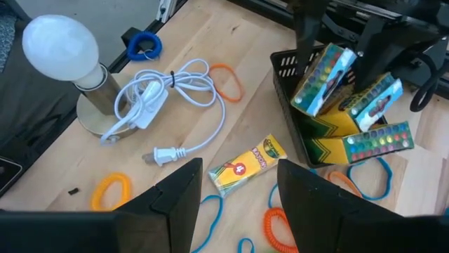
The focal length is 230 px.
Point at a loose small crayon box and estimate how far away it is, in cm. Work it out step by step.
Location: (247, 165)
Endpoints: (214, 185), (280, 145)
Apparent span = sqrt((280 - 214)^2 + (185 - 145)^2) = 77 px
True span ≈ 9.6 cm
Distance from the camera = focal length * true span / apparent span = 230 * 9.6 / 77 = 28.7 cm
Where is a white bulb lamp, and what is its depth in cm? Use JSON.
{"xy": [59, 46], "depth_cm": 19.4}
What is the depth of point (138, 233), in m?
0.042
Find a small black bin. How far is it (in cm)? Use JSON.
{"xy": [295, 130], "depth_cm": 26.9}
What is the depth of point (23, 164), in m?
0.283
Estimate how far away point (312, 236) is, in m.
0.074
